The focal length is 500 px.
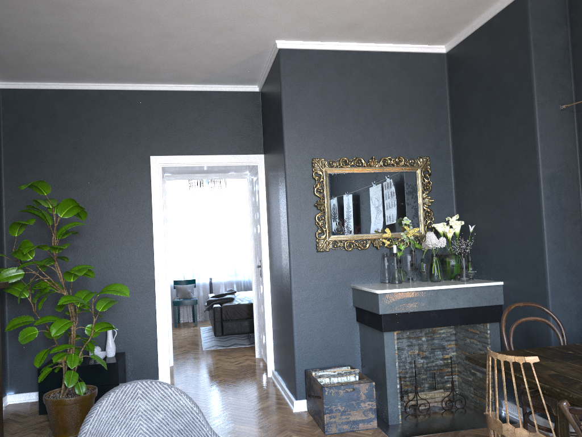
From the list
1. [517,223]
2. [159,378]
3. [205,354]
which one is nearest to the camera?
[517,223]

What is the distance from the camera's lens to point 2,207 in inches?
186

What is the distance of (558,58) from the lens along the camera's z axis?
11.2ft

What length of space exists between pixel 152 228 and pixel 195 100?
1366mm

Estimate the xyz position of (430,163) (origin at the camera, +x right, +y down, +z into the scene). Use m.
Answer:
(1.21, -0.55, 4.37)

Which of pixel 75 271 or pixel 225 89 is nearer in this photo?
pixel 75 271

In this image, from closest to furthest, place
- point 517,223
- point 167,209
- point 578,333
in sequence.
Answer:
point 578,333 < point 517,223 < point 167,209

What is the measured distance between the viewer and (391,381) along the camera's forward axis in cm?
363

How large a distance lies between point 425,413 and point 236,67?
11.1ft

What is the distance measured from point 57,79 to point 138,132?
0.86 metres

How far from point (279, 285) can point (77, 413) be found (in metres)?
1.92

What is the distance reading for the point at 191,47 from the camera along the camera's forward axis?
418 centimetres

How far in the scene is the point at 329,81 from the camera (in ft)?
13.9

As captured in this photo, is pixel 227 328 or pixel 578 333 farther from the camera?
pixel 227 328

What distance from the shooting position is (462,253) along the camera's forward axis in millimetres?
3986

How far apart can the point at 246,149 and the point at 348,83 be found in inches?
55.1

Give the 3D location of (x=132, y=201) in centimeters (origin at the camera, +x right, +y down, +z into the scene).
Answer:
(-156, -25, 497)

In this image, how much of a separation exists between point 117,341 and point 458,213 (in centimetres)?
340

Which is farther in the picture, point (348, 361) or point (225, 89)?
point (225, 89)

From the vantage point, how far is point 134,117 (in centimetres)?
501

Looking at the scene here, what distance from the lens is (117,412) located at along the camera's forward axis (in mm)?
1905

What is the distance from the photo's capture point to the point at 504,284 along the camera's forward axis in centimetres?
376

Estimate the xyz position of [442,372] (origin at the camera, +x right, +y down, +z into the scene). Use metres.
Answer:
(1.28, 1.23, 4.25)
